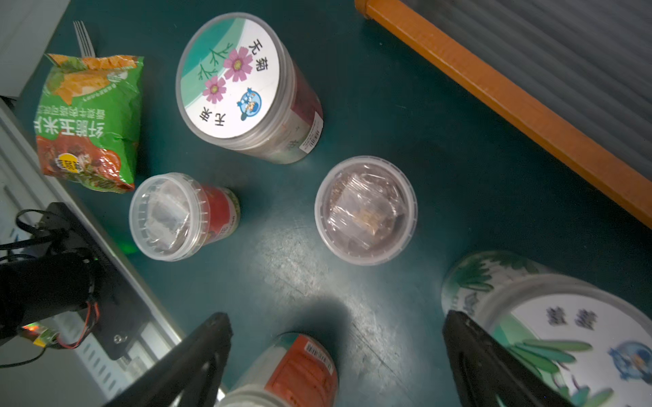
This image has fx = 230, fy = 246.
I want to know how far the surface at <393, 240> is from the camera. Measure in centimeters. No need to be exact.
15 centimeters.

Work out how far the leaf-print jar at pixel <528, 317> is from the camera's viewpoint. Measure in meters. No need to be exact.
Roughly 0.11 meters.

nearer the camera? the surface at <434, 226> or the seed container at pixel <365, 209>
Going with the seed container at pixel <365, 209>.

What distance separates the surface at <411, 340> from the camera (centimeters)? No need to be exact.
Looks like 21 centimeters.

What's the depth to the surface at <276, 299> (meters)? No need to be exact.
The camera is 0.24 meters from the surface at <276, 299>.

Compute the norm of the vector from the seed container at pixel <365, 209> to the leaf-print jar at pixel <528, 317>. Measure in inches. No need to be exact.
Looks like 4 inches.

